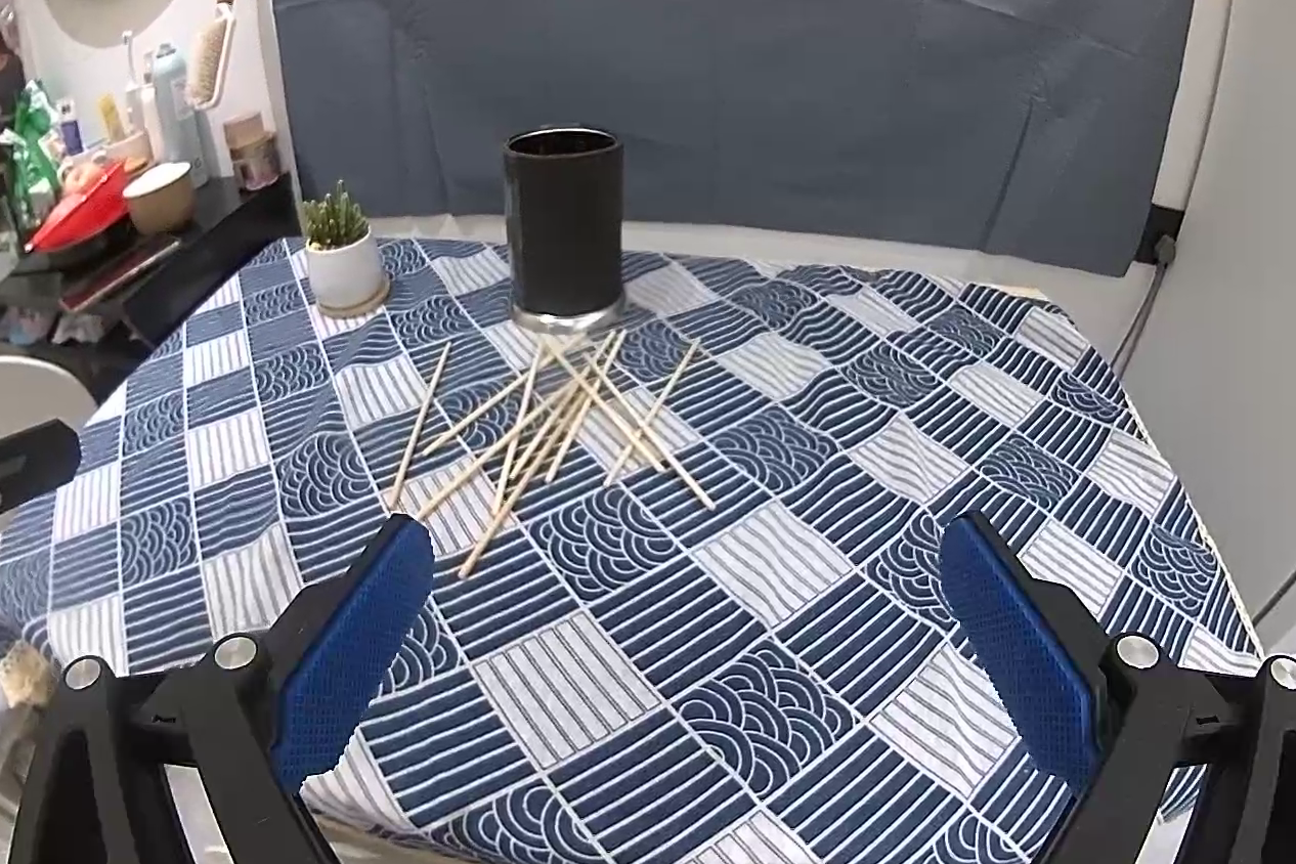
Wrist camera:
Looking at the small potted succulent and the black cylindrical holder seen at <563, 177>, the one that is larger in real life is the black cylindrical holder.
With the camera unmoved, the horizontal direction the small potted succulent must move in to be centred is right.
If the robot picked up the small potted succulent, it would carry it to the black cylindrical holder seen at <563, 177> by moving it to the right in the frame.
